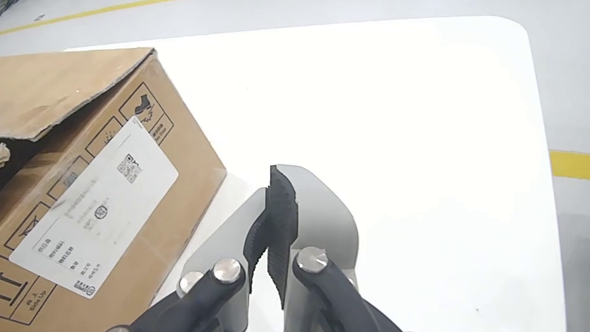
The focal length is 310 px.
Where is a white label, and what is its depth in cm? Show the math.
Pixel: (97, 223)
Edge pixels: (48, 279), (157, 145)
Span in the image = √((157 - 48)² + (279 - 145)²) = 173 px
True span ≈ 12.5 cm
Distance from the camera = focal length × true span / span in the image = 310 × 12.5 / 173 = 22.4 cm
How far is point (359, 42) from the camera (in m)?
0.441
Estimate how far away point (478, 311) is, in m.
0.223
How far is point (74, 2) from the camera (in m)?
3.116
